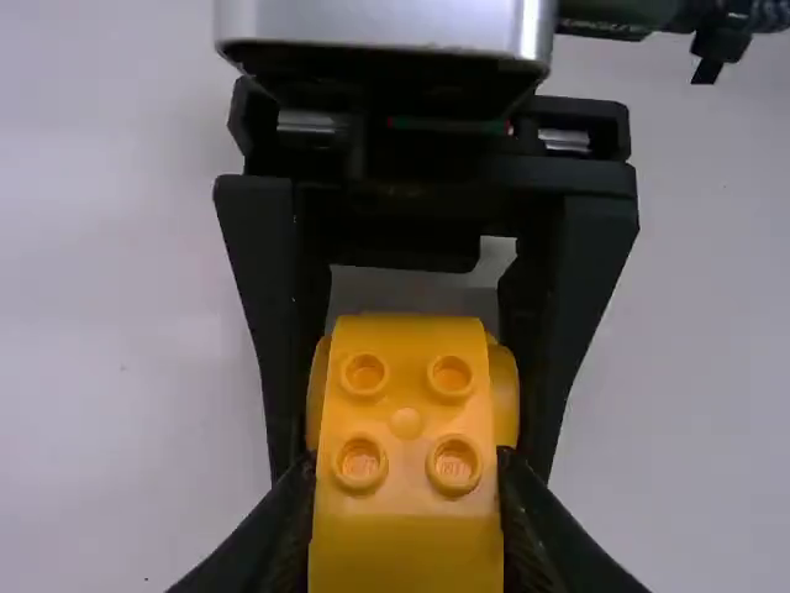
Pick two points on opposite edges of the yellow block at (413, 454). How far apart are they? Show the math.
Real span ≈ 3.3 cm
Endpoints: (317, 454), (495, 454)
Span in pixels = 495 - 317 = 178 px
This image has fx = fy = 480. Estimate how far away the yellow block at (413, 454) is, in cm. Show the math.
Depth = focal length · real span / span in pixels = 480 · 3.3 / 178 = 8.9 cm
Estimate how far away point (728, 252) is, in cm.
20.3
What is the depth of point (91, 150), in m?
0.222
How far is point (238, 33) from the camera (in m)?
0.068
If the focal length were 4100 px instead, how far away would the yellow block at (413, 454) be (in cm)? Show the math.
Depth = focal length · real span / span in pixels = 4100 · 3.3 / 178 = 76.0 cm
